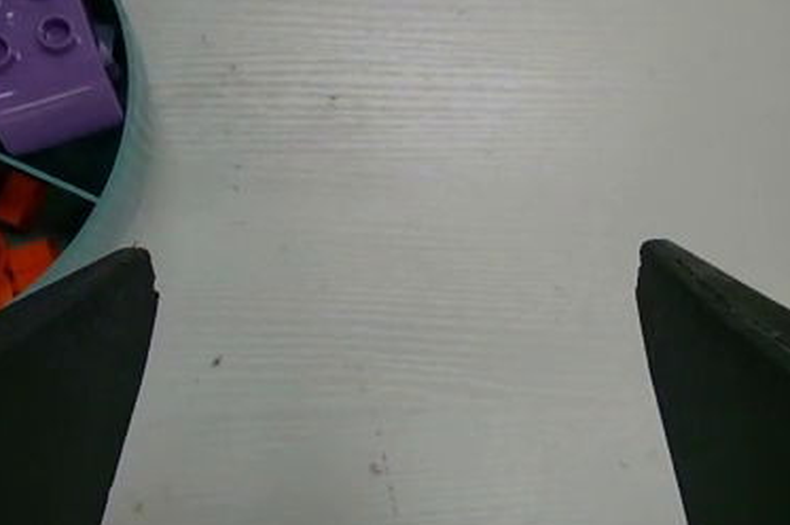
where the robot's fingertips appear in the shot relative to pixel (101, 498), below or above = above
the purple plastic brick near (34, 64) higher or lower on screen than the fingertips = higher
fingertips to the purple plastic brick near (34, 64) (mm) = 126
